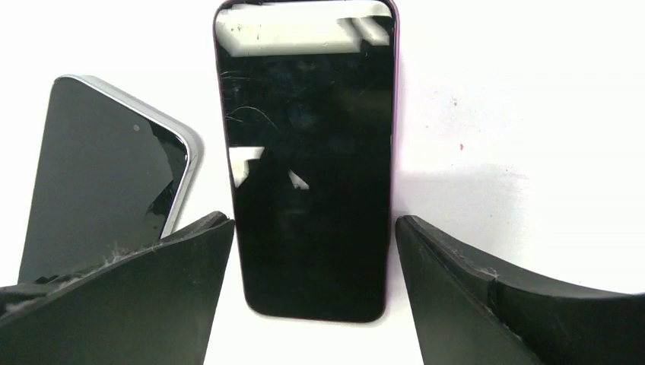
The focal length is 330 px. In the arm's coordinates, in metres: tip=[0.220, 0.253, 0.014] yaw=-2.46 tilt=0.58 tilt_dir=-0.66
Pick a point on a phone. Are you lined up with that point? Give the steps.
Phone: pixel (305, 52)
Spot straight below the gripper: (314, 221)
Gap right in the image ≈ -0.003 m
Gap up in the image ≈ 0.072 m
Image right, in the arm's axes = (cos(yaw), sin(yaw)) = (cos(-2.46), sin(-2.46)) = (-0.777, -0.630)
Image up, in the arm's axes = (-sin(yaw), cos(yaw)) = (0.630, -0.777)
Move = gap right × image right + gap up × image up = -0.003 × (-0.777, -0.630) + 0.072 × (0.630, -0.777) = (0.048, -0.054) m
Target = tip + move = (0.220, 0.253) + (0.048, -0.054) = (0.268, 0.199) m
Length of the move = √(0.048² + (-0.054)²) = 0.072 m
Lined up (within 0.02 m)? 0.072 ≥ 0.02, so no
